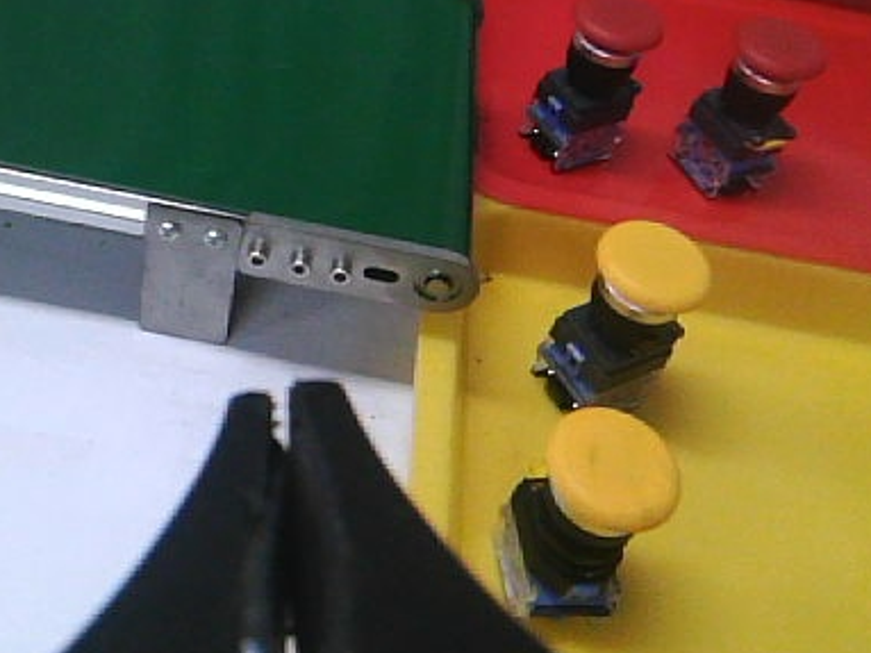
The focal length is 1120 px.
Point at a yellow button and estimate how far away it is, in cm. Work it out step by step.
Position in the image: (610, 467)
Edge pixels: (549, 472), (676, 472)
Apparent span = 676 - 549 = 127 px
Physical span: about 3.6 cm
Distance from the camera = focal length * physical span / apparent span = 1120 * 3.6 / 127 = 31.7 cm
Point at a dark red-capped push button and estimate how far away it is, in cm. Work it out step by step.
Position in the image: (619, 23)
Edge pixels: (576, 23), (660, 23)
Apparent span = 660 - 576 = 84 px
Physical span: about 3.4 cm
Distance from the camera = focal length * physical span / apparent span = 1120 * 3.4 / 84 = 45.3 cm
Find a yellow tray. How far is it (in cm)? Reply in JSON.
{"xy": [822, 594], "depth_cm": 37.7}
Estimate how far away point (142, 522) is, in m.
0.367
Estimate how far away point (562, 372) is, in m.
0.405
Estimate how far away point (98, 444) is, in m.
0.385
